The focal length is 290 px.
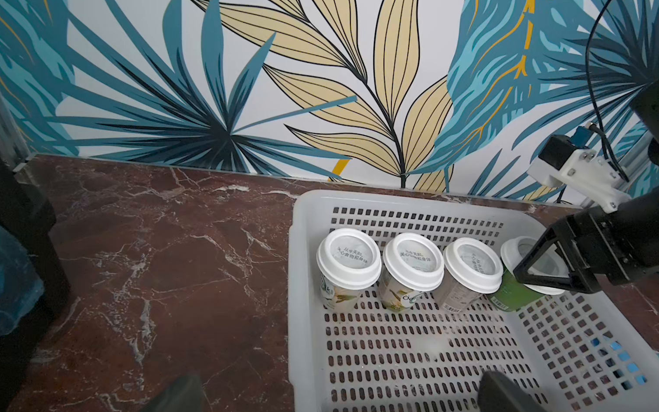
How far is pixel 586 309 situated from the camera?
32.3cm

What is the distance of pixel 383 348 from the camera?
12.97 inches

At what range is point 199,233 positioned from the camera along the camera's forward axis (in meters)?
0.406

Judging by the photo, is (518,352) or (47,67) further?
(47,67)

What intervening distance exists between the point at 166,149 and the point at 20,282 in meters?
0.325

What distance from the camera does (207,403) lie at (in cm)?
26.4

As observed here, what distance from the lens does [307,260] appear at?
27.3 centimetres

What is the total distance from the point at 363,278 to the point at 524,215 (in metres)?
0.268

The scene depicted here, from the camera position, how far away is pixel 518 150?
620 mm

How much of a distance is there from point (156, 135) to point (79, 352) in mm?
325

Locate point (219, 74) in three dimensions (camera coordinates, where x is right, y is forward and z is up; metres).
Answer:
(-0.164, 0.454, 0.184)

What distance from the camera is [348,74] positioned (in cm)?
48.1

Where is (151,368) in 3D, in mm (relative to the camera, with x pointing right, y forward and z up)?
(-168, 276, -144)

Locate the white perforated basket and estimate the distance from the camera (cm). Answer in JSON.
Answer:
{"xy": [297, 320], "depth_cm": 22.6}

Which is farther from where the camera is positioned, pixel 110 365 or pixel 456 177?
pixel 456 177

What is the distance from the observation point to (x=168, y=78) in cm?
44.8

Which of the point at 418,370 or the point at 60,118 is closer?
the point at 418,370

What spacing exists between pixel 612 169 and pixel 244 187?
47.5 centimetres
